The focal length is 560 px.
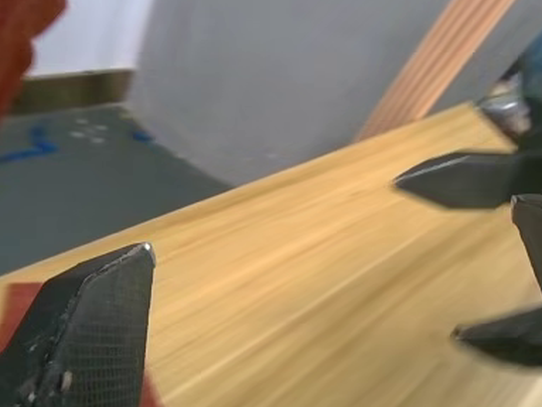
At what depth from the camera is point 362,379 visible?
33.9 cm

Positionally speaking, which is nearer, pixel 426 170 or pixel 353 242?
pixel 426 170

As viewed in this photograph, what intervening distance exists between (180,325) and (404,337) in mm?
156

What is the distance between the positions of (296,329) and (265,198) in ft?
0.322

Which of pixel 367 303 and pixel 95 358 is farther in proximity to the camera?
pixel 367 303

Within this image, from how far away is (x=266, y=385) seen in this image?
0.309 meters

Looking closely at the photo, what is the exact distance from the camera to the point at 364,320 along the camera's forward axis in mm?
368

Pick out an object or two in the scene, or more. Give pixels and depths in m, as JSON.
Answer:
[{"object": "wooden table", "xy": [320, 297], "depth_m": 0.363}]

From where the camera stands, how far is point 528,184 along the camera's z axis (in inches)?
8.28

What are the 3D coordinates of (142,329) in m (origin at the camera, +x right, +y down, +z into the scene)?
(-0.023, 0.023, 0.101)

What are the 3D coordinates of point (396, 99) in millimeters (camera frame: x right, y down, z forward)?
(120, -99, 530)

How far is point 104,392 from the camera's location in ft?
0.258

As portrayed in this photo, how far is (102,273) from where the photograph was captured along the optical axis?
86mm

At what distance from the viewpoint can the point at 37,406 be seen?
0.062 metres

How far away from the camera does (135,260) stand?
0.102 metres
